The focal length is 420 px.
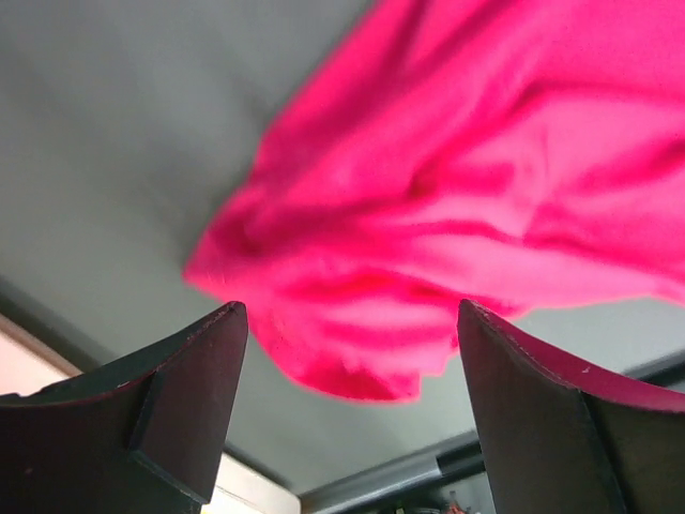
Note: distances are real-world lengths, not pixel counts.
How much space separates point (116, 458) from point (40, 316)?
8.25 inches

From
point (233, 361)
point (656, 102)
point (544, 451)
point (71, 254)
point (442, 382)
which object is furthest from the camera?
point (442, 382)

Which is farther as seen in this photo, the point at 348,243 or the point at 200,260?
the point at 200,260

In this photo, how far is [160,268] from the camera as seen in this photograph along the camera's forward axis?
218mm

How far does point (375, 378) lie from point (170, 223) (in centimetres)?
14.0

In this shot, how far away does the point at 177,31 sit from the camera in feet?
0.512

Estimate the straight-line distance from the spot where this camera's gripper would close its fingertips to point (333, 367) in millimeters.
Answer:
103

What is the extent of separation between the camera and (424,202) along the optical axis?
0.589 ft

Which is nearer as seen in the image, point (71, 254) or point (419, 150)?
point (419, 150)

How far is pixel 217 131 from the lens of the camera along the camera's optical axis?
0.179 meters

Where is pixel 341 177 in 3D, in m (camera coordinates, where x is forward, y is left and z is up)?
(0.179, 0.003, 0.034)

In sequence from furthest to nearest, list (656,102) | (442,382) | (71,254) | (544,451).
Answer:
(442,382) > (71,254) > (656,102) > (544,451)

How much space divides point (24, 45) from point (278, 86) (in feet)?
0.309

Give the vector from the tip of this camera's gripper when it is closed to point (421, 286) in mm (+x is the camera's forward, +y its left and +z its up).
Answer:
(52, -34, 5)

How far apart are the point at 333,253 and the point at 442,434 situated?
0.225 metres

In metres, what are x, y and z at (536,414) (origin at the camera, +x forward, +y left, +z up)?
(0.084, -0.038, -0.032)

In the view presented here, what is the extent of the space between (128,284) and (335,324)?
114 mm

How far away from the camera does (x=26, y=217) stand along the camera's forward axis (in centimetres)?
19.5

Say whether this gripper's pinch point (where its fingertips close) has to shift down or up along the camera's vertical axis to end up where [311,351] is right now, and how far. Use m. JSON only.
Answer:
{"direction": "down", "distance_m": 0.033}

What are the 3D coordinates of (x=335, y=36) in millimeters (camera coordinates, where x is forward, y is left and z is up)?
(161, 5, 86)

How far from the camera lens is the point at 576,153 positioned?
19.7cm

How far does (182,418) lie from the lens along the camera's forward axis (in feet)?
0.308

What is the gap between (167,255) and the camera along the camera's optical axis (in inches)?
8.43

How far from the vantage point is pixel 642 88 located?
178mm

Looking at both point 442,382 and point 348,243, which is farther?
point 442,382

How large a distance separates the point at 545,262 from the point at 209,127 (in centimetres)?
17.3

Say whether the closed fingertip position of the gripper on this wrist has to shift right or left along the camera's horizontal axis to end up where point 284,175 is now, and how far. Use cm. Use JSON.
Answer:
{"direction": "left", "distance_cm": 2.9}
